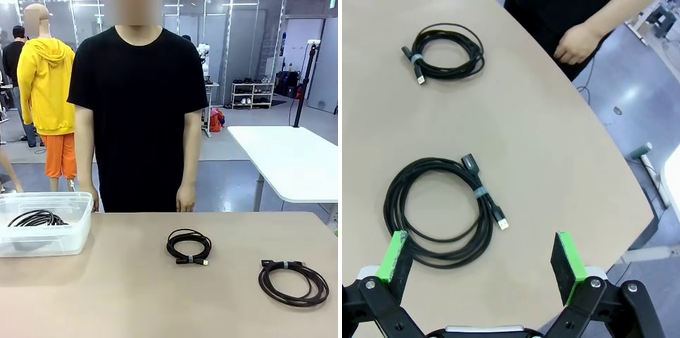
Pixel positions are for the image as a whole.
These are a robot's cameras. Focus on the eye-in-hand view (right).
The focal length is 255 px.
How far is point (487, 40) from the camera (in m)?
0.48
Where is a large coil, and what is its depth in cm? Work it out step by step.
Position in the image: (440, 222)
Endpoints: (413, 162), (468, 262)
Size in the image = sqrt((468 - 413)^2 + (262 - 162)^2) = 114 px
Real size: about 16.4 cm
Distance = focal length * real size / size in the image = 255 * 16.4 / 114 = 36.7 cm
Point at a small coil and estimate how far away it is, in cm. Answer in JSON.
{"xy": [446, 53], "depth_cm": 45.4}
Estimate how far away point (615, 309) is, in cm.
8.3
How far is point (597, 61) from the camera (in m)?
1.85
